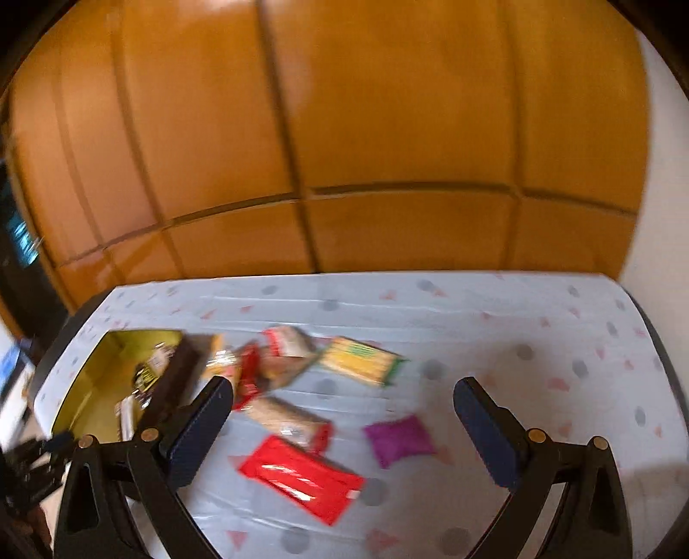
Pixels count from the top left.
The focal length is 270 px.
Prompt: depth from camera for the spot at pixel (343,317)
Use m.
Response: ~0.411m

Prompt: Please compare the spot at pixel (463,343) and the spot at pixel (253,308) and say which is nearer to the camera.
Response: the spot at pixel (463,343)

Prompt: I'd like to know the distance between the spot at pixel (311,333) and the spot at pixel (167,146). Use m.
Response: ~0.489m

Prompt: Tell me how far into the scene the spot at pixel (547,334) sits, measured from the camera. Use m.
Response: ~0.313m

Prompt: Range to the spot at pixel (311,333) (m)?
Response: ~0.393m

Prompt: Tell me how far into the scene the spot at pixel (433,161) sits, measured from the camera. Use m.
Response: ~0.363m

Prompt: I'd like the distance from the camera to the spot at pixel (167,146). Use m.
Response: ~0.393m

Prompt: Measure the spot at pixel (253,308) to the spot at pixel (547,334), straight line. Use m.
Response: ~0.495m

